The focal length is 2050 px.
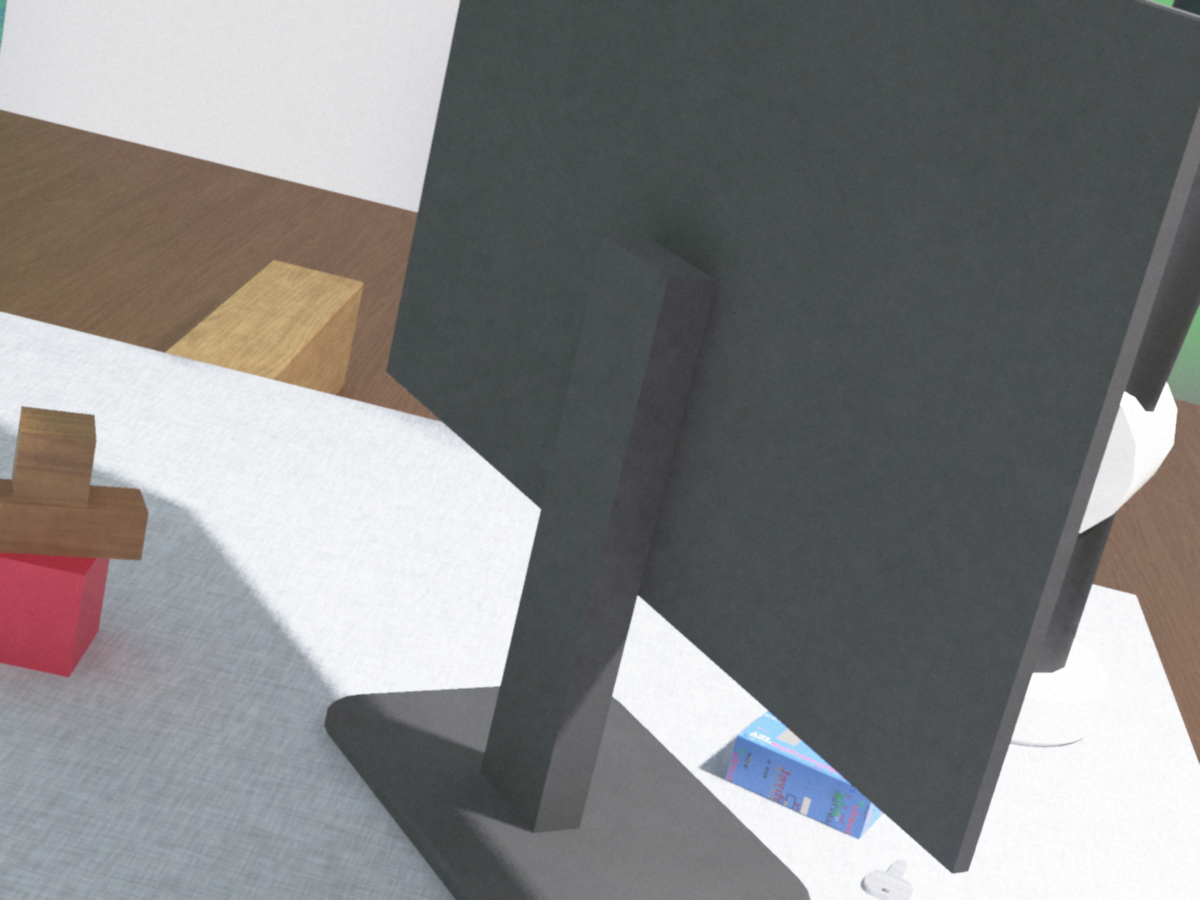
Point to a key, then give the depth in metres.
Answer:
(889, 883), 0.987 metres

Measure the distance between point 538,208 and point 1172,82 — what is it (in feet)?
1.312

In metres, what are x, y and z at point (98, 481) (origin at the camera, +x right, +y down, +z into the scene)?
(-0.303, 0.019, 1.236)

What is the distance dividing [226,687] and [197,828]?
136 millimetres

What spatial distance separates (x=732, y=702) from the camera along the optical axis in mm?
1145

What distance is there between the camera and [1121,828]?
110.5 cm

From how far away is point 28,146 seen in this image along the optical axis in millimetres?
5043

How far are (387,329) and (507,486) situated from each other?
2945 millimetres

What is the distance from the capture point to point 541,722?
93.8 centimetres

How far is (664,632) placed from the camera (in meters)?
1.214

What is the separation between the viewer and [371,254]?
4.815 metres

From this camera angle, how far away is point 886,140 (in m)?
0.779

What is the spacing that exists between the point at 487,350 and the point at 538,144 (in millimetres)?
110

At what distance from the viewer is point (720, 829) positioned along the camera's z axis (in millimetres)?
985

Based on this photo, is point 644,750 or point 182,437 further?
point 182,437

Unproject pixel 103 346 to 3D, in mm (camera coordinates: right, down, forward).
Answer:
(-355, -74, 1465)

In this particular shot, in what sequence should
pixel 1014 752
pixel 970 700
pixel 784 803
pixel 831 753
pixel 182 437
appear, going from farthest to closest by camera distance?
pixel 182 437, pixel 1014 752, pixel 784 803, pixel 831 753, pixel 970 700

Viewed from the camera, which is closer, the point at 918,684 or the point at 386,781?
the point at 918,684
